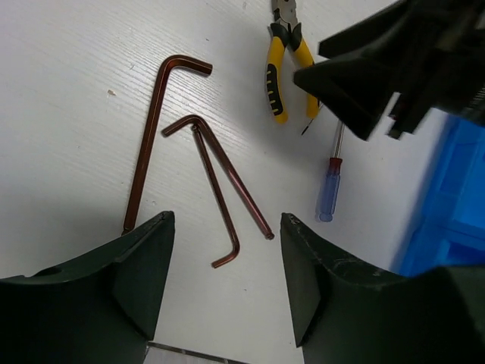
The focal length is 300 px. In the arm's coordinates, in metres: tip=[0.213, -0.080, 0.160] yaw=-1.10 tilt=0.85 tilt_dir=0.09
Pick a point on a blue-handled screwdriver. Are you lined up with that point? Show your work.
Blue-handled screwdriver: pixel (330, 189)
Spot straight below the gripper: (171, 185)
Offset right in the image ≈ 0.177 m
Offset up in the image ≈ -0.011 m
Image right, in the arm's axes = (cos(yaw), sin(yaw)) = (cos(-1.10), sin(-1.10)) = (0.454, -0.891)
Image up, in the arm's axes = (-sin(yaw), cos(yaw)) = (0.891, 0.454)
Move = offset right × image right + offset up × image up = 0.177 × (0.454, -0.891) + (-0.011) × (0.891, 0.454) = (0.071, -0.163) m
New position = tip + move = (0.213, -0.080) + (0.071, -0.163) = (0.284, -0.243) m
Length of the move = √(0.071² + (-0.163)²) = 0.178 m
Lined up (within 0.02 m)? 0.178 ≥ 0.02, so no
